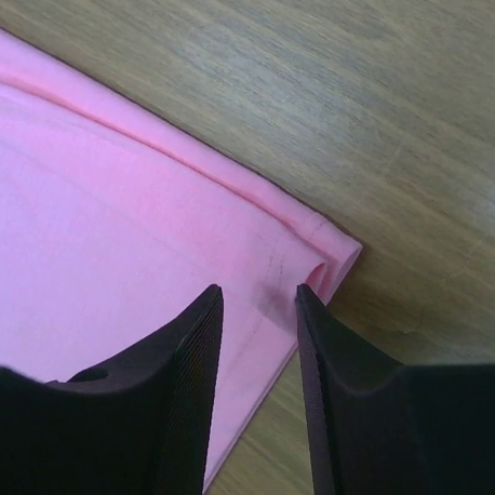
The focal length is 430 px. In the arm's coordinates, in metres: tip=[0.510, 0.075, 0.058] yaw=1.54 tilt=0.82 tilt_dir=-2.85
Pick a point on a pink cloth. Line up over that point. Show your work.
Pink cloth: pixel (82, 218)
Spot straight below the gripper: (281, 279)
Offset right in the picture ≈ -0.110 m
Offset up in the picture ≈ 0.023 m
Picture right, in the arm's axes = (cos(yaw), sin(yaw)) = (cos(1.54), sin(1.54)) = (0.031, 1.000)
Picture up, in the arm's axes = (-sin(yaw), cos(yaw)) = (-1.000, 0.031)
Move = offset right × picture right + offset up × picture up = -0.110 × (0.031, 1.000) + 0.023 × (-1.000, 0.031) = (-0.026, -0.109) m
New position = tip + move = (0.510, 0.075) + (-0.026, -0.109) = (0.484, -0.034) m
Length of the move = √((-0.026)² + (-0.109)²) = 0.112 m
Lined up to begin with (within 0.02 m)? 0.112 ≥ 0.02, so no
